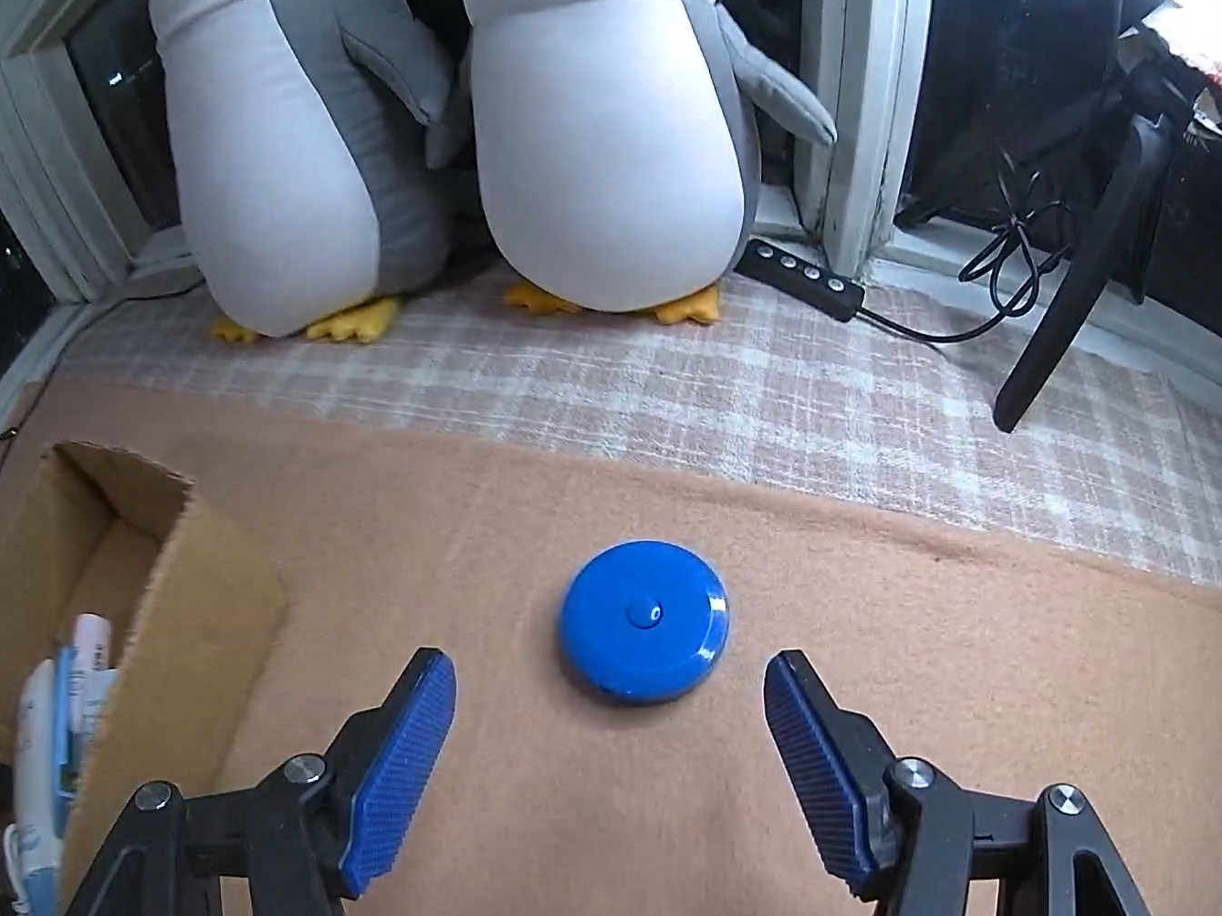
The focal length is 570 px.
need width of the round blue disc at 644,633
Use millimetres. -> Around 50 mm
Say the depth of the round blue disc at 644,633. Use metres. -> Around 0.160 m
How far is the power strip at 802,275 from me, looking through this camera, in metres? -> Around 0.251 m
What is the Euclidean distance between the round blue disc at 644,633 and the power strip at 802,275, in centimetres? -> Around 19.8 cm
